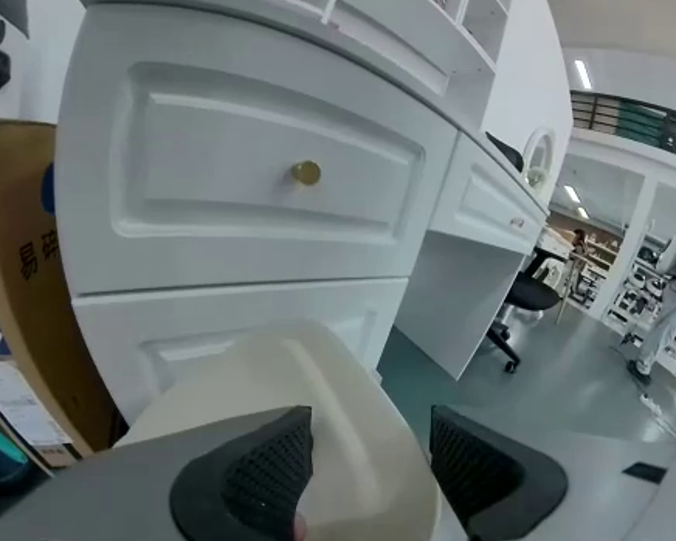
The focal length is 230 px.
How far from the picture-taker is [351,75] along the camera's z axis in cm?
18.1

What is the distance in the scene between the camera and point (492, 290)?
0.758 m

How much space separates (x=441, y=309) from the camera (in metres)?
0.963

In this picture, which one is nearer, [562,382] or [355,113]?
[355,113]

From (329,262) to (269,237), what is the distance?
0.242 ft

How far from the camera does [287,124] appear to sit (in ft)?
0.593

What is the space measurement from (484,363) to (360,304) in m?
1.107

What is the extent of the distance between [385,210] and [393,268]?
0.290 ft

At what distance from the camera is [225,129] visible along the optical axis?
162 millimetres

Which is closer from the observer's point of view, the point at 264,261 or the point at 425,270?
the point at 264,261

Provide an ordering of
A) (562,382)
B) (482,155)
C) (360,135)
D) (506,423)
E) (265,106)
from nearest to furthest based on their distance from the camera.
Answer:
(506,423) < (265,106) < (360,135) < (482,155) < (562,382)

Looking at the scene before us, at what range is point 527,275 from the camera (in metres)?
1.072

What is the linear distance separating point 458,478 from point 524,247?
0.760m

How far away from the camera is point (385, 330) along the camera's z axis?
0.374 metres

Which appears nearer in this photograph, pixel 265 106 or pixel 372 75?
pixel 265 106

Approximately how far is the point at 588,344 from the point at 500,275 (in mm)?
2223

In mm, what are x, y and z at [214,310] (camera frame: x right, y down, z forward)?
(-121, 37, 217)

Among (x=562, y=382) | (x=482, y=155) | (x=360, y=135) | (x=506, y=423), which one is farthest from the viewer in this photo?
(x=562, y=382)

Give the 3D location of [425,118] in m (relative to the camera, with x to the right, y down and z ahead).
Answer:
(0.095, -0.179, 0.235)

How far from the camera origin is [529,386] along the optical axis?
882 millimetres

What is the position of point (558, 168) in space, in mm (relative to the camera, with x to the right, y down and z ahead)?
(2245, -1145, 1713)

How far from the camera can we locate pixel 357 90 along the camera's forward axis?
19.0 cm

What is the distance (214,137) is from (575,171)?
266.46 inches
